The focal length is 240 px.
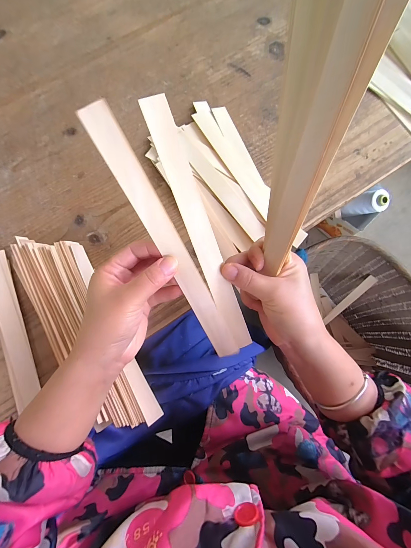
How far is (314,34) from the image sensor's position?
0.17m

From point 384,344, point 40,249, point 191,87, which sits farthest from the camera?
point 384,344

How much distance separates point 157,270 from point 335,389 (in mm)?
205

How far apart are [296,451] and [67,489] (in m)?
0.30

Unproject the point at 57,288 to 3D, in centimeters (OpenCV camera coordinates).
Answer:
(-18.7, 1.9, 30.5)

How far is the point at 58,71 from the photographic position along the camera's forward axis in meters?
0.41

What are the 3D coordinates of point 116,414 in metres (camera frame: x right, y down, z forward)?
(-0.101, 0.160, 0.274)

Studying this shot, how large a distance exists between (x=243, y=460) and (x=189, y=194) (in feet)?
1.12

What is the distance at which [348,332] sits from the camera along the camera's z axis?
713 millimetres

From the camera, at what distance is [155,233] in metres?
0.21

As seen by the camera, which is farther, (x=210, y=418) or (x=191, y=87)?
(x=191, y=87)

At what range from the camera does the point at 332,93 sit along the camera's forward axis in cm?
16.1

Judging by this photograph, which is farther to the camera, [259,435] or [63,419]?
[259,435]

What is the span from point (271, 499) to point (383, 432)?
0.16 metres

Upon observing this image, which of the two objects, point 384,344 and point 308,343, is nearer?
point 308,343

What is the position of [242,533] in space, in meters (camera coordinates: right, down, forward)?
(0.027, 0.187, 0.174)

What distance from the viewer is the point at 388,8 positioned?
0.432 feet

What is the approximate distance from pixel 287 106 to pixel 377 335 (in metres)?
0.69

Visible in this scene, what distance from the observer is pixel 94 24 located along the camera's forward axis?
426 mm

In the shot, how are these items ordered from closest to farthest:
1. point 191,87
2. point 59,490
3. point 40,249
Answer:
1. point 59,490
2. point 40,249
3. point 191,87

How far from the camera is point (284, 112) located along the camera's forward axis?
0.19 meters

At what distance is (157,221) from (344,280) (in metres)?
0.65

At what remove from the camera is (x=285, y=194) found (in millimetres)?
205
